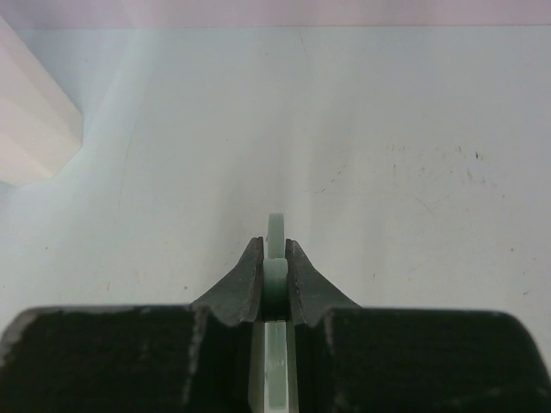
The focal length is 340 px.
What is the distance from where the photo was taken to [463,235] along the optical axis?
1.294ft

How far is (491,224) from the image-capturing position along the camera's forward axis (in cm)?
39.5

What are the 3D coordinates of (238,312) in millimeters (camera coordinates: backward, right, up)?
(-73, -9, -23)

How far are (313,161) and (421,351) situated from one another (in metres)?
0.43

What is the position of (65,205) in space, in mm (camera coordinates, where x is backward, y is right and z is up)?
(-487, -312, 6)

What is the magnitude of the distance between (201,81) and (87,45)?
0.847 feet

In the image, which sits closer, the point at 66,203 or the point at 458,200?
the point at 458,200

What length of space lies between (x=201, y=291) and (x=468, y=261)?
31.5 cm

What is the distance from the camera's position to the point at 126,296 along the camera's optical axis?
0.42 meters

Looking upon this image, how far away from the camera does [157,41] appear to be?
0.59 meters

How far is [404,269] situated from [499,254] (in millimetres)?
110

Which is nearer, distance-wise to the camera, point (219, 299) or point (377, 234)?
point (219, 299)

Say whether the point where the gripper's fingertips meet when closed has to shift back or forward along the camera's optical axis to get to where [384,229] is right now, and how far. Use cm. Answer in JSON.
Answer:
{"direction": "forward", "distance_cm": 26.0}

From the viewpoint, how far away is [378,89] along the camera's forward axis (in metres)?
0.49

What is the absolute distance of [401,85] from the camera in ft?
1.60

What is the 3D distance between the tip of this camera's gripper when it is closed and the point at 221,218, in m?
0.30

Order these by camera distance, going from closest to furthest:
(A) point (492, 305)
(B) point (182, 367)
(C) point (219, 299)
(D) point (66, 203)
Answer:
(B) point (182, 367) → (C) point (219, 299) → (A) point (492, 305) → (D) point (66, 203)

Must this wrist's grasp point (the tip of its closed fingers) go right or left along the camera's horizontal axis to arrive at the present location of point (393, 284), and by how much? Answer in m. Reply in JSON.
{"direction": "right", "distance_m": 0.131}

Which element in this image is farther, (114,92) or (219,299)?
(114,92)

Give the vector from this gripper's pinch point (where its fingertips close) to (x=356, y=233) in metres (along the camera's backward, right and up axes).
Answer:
(-0.263, 0.096, -0.013)

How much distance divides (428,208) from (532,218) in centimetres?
11.8

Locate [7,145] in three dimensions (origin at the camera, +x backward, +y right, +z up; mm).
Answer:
(-429, -351, 81)

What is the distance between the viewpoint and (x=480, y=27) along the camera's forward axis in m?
0.51

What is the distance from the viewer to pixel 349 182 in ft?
1.44

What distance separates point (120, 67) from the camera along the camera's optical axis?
581 millimetres

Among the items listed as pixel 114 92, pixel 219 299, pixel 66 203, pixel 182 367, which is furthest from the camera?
pixel 114 92

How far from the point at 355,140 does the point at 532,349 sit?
0.45 meters
